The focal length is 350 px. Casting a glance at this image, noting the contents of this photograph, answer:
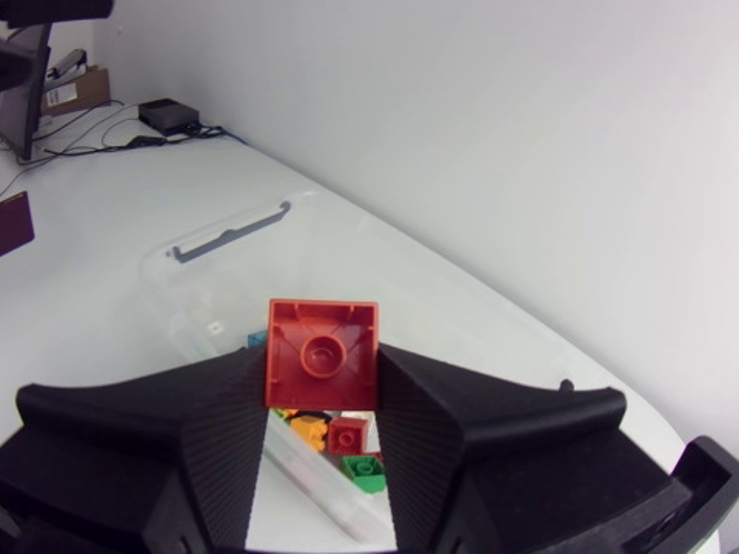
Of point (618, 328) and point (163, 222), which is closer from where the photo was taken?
point (618, 328)

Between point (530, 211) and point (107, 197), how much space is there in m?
0.757

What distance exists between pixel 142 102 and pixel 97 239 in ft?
3.736

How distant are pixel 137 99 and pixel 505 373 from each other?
5.636 ft

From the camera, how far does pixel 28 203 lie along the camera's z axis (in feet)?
1.495

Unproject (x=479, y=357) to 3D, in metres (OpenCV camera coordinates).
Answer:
(0.148, 0.108, 0.445)

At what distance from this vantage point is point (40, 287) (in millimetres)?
342

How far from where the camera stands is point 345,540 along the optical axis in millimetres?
245

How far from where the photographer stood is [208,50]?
0.747 m

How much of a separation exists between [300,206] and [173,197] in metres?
0.408

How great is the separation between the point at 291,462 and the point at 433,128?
20.16 inches

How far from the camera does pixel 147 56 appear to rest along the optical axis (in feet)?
3.225

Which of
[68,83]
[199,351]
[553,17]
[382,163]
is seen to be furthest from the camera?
[68,83]

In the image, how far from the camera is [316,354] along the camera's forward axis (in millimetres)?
96

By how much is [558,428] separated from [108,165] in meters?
0.911

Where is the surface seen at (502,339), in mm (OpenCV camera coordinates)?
(194, 91, 479)

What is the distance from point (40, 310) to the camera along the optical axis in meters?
0.317

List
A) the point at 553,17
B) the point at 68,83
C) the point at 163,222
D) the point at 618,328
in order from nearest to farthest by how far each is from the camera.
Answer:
the point at 553,17 → the point at 618,328 → the point at 163,222 → the point at 68,83

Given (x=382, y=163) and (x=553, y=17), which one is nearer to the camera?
(x=553, y=17)

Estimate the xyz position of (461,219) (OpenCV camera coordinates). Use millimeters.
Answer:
(153, -94, 562)

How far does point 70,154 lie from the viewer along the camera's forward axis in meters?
0.637

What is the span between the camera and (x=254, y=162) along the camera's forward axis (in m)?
0.743

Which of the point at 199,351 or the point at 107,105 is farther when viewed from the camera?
the point at 107,105
